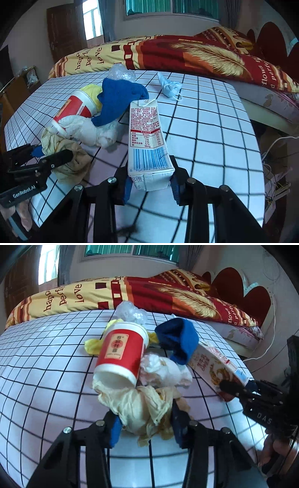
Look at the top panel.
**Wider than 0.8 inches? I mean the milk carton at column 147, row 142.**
Yes

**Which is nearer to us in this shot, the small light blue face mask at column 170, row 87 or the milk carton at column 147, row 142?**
milk carton

